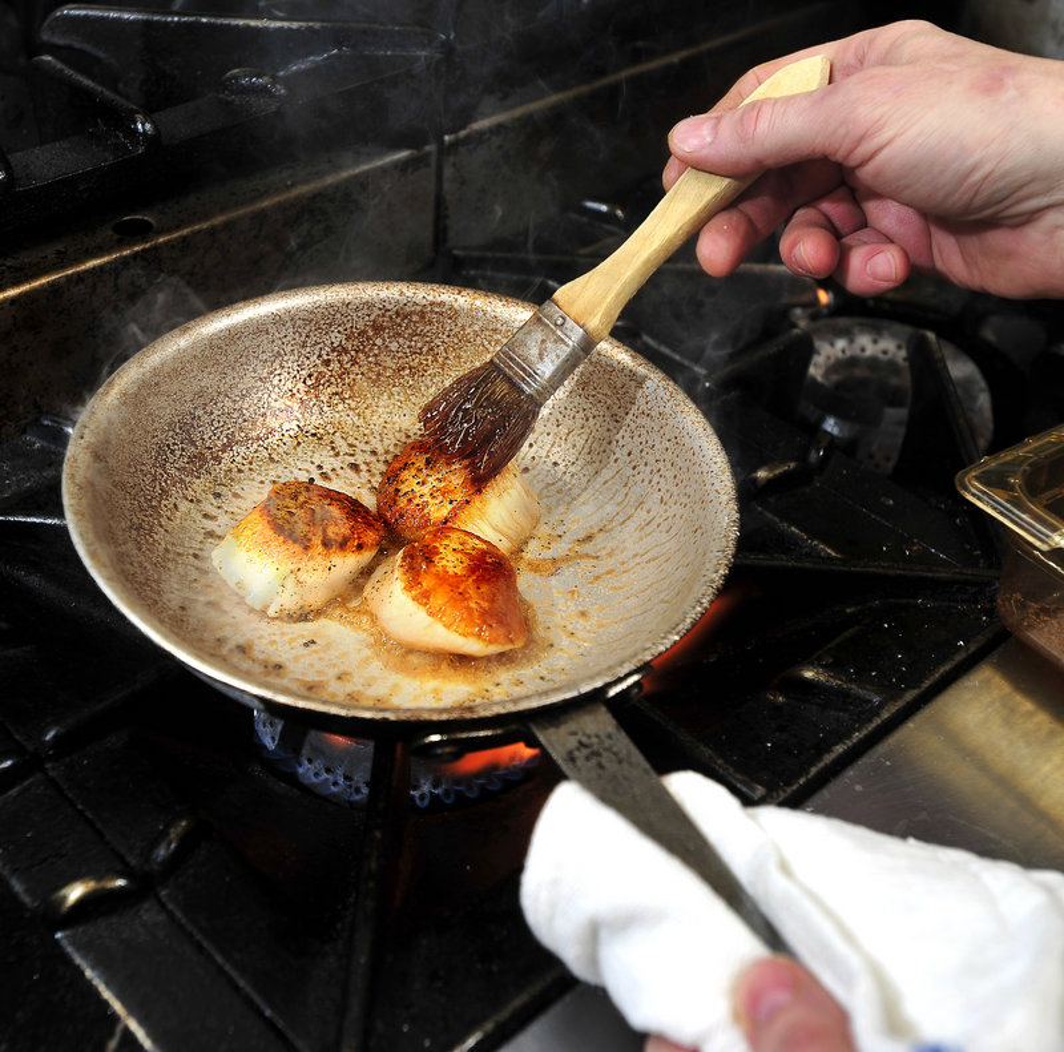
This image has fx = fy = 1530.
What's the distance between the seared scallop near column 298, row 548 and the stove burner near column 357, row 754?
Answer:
Approximately 7.3 cm.
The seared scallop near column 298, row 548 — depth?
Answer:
Approximately 51.1 cm.
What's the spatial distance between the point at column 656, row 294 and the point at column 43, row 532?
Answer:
Approximately 30.1 cm.
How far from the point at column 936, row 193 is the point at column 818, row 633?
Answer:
Approximately 17.2 cm.
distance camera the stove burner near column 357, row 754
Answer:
Approximately 51.9 cm.
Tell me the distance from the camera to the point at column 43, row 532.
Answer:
Approximately 55.3 cm.
